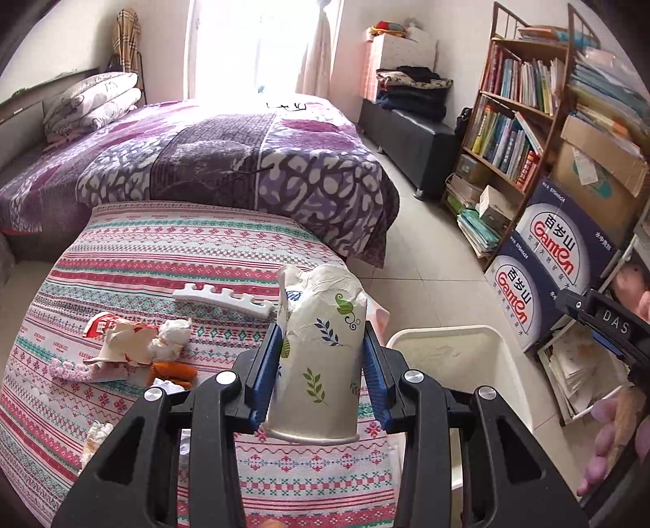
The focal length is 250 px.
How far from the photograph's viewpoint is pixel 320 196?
51.0cm

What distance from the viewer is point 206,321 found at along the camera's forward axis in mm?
289

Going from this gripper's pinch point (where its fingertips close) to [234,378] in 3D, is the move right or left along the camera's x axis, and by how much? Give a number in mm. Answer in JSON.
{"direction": "left", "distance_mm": 28}

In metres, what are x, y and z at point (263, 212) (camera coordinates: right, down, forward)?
(-0.121, -0.121, 0.514)

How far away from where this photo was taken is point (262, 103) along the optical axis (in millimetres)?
974

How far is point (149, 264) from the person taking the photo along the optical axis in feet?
1.066

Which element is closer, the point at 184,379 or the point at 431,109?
the point at 184,379

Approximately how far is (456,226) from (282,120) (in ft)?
3.006

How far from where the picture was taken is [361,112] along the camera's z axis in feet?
6.778

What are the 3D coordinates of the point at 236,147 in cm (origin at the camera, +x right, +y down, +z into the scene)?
(-19.1, -27.8, 50.0)

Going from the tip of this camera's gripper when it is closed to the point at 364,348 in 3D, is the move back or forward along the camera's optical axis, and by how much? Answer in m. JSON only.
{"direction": "back", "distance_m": 0.025}

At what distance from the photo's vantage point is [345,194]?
505 mm

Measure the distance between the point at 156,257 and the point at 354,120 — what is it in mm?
2431

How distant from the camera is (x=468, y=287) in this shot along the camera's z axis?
0.792 meters

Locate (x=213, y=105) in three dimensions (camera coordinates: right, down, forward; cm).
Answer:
(-54.8, -83.8, 99.5)

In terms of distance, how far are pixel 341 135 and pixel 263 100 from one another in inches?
28.61

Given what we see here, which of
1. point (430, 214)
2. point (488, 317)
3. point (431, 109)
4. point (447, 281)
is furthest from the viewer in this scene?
point (431, 109)

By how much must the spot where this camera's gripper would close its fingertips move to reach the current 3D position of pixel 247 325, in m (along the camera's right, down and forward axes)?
(-0.090, 0.035, 0.165)

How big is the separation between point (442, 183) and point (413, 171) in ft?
0.570

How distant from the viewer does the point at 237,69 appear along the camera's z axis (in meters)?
1.776

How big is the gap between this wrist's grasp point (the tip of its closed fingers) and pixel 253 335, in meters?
0.181

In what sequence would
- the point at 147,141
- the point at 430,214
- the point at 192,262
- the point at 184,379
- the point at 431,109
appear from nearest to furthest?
the point at 184,379
the point at 192,262
the point at 147,141
the point at 430,214
the point at 431,109

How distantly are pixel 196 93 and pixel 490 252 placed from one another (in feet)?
9.195

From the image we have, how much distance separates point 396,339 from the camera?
0.305 metres

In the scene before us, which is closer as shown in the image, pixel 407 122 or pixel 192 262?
pixel 192 262

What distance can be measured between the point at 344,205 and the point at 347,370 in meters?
0.447
